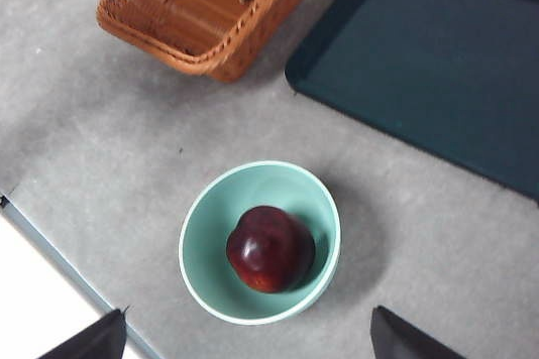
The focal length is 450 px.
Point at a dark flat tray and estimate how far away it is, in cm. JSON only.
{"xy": [442, 73], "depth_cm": 36.6}
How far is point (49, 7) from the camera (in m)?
0.618
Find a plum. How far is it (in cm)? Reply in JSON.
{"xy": [268, 248], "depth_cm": 30.6}
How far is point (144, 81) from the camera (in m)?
0.495
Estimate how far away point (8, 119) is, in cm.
55.8
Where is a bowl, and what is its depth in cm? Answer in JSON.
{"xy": [205, 265], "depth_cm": 34.8}
